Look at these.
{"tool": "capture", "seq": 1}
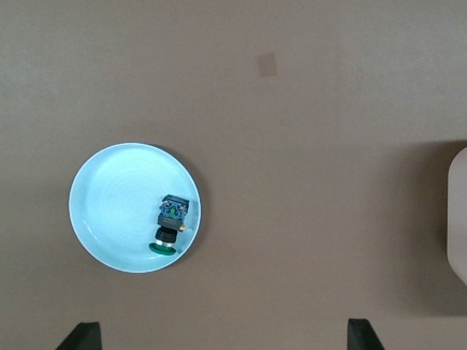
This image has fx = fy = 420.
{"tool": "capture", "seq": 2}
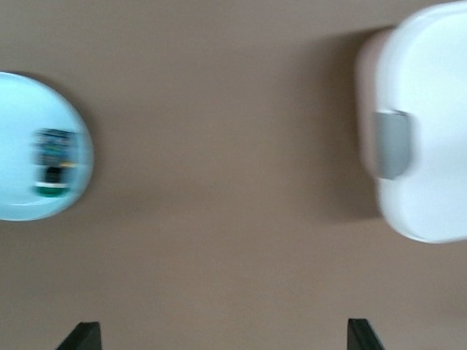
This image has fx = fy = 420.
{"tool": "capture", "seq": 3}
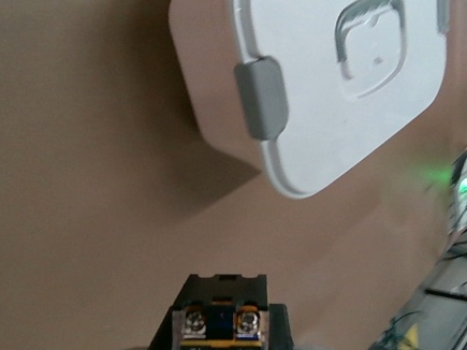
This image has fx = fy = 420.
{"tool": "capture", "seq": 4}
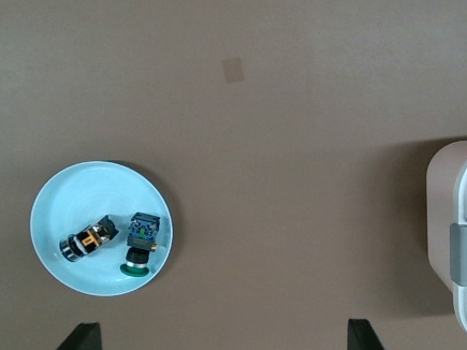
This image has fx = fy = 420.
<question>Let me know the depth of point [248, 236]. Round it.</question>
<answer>Point [248, 236] sits about 57cm away.</answer>
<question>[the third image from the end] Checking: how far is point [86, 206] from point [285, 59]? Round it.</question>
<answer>About 32cm apart.</answer>
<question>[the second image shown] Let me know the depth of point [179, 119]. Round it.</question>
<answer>Close to 52cm.</answer>
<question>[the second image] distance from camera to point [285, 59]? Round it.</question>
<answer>Depth: 50cm.</answer>
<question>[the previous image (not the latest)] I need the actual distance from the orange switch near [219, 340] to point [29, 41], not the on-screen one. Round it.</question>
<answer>Best guess: 33cm.</answer>
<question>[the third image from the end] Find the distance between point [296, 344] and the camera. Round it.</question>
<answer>The camera is 65cm from point [296, 344].</answer>
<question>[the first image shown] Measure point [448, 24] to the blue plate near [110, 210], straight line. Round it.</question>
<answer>Best guess: 52cm.</answer>
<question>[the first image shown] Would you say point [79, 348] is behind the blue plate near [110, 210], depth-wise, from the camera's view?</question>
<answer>no</answer>
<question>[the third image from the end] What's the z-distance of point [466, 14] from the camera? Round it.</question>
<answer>The camera is 35cm from point [466, 14].</answer>
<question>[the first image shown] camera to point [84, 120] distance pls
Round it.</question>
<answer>Looks like 59cm.</answer>
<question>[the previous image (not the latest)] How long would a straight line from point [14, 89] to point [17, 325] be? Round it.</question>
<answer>Best guess: 22cm.</answer>
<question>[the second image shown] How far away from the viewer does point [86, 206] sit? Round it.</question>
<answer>Its depth is about 55cm.</answer>
